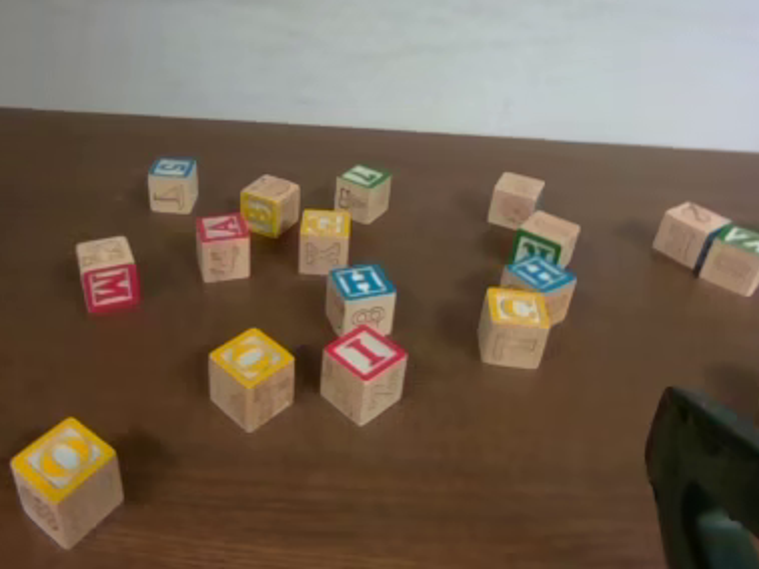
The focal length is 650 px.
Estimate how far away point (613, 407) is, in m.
0.33
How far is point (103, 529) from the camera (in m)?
0.27
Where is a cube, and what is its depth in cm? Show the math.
Pixel: (365, 361)
Edge pixels: (332, 342), (393, 403)
Apparent size = sqrt((393 - 332)**2 + (403 - 342)**2) = 86 px
Physical size ~ 4.3 cm
Distance = focal length * physical size / apparent size = 650 * 4.3 / 86 = 32.5 cm
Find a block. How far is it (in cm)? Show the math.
Pixel: (69, 465)
Edge pixels: (29, 513), (108, 445)
Apparent size = sqrt((108 - 29)**2 + (513 - 445)**2) = 104 px
Physical size ~ 4.0 cm
Distance = focal length * physical size / apparent size = 650 * 4.0 / 104 = 25.0 cm
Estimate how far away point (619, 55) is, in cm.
57.8
